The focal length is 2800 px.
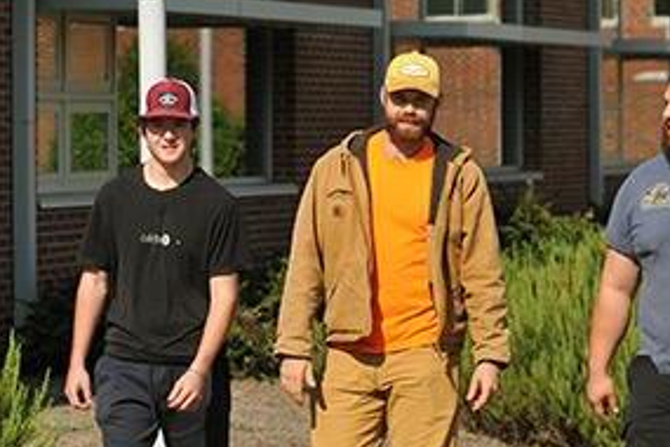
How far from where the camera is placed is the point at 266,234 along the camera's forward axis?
23704mm

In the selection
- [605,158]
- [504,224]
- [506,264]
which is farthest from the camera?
[605,158]

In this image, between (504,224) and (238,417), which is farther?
(504,224)

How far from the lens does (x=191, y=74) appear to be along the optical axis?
24.8 m

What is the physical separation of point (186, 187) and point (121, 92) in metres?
12.0

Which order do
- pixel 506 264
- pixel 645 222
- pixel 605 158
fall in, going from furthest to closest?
pixel 605 158 → pixel 506 264 → pixel 645 222

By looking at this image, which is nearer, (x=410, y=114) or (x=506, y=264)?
(x=410, y=114)

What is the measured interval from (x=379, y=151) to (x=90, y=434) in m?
6.64

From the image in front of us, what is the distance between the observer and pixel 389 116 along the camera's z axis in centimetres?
962

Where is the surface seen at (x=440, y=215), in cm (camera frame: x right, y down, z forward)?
(36, -3, 953)

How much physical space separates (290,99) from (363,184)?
1476 cm

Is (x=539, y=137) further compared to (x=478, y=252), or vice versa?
(x=539, y=137)

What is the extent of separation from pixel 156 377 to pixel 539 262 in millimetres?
13661

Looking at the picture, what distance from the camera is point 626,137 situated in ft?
109

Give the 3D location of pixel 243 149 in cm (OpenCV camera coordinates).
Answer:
(-81, -65, 2467)

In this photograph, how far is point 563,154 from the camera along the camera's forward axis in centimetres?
3059

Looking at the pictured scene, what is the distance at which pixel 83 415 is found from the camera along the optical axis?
1695 centimetres

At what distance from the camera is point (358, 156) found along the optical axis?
31.6 ft

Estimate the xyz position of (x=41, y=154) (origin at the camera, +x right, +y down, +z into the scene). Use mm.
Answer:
(-2152, -509, 20602)

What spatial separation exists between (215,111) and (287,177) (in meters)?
1.29

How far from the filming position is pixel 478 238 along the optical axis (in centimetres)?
957

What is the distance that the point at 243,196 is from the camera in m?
23.4

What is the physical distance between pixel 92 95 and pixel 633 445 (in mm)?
12484
